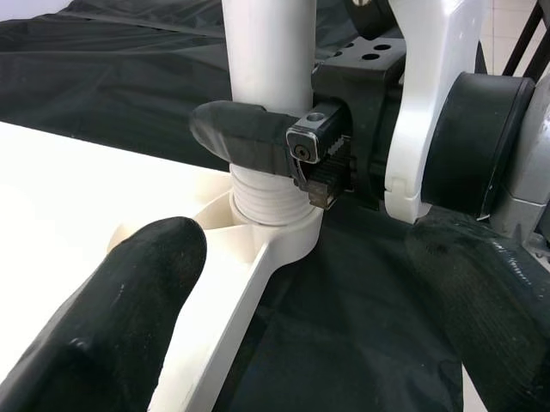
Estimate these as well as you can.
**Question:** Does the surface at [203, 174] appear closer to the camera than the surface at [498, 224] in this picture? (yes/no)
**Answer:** No.

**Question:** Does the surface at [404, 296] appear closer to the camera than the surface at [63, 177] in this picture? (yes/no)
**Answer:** Yes.

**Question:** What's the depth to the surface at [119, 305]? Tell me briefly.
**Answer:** Its depth is about 2.4 in.

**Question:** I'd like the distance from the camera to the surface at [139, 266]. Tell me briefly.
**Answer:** Around 2.7 in.

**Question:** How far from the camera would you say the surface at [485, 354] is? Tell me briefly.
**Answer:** I'd estimate 2.6 in.

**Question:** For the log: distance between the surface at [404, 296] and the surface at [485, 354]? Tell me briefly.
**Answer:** Estimated: 5.6 in.

